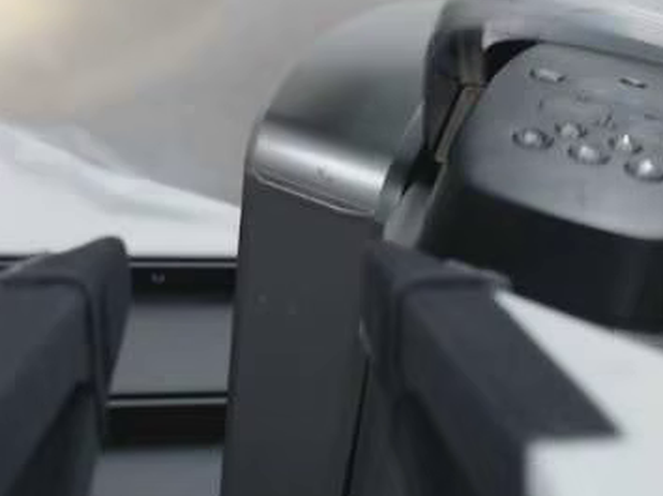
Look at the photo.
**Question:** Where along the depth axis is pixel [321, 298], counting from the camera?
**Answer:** It's about 41.8cm away.

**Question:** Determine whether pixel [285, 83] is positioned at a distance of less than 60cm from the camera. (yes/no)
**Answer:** Yes

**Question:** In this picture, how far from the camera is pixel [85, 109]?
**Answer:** Close to 102.0cm.

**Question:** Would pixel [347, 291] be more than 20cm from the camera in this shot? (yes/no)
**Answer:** Yes

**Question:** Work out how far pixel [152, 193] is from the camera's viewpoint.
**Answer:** The camera is 101.2cm from pixel [152, 193].

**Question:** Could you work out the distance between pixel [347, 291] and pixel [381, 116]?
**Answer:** Roughly 6.1cm in a straight line.

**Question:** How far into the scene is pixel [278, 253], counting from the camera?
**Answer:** I'd say 42.1cm.

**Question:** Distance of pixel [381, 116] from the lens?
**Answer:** Around 41.4cm.

